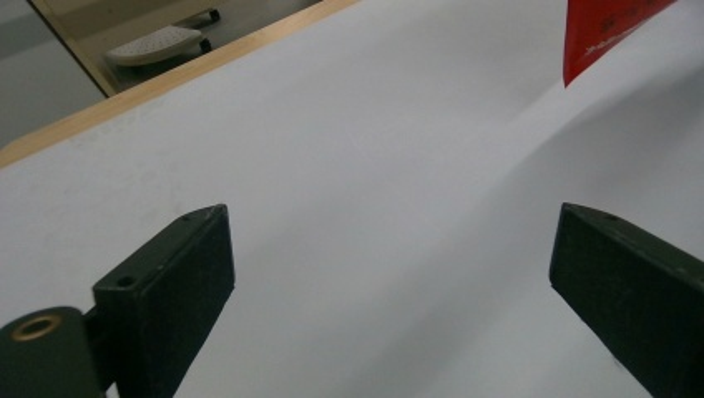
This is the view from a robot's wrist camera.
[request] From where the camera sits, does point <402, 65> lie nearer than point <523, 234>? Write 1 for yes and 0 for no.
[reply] 0
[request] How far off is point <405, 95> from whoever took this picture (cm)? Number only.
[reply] 29.3
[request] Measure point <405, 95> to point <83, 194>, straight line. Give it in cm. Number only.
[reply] 26.3
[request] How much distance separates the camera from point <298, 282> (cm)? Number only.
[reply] 19.9
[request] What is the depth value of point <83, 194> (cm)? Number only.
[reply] 27.4
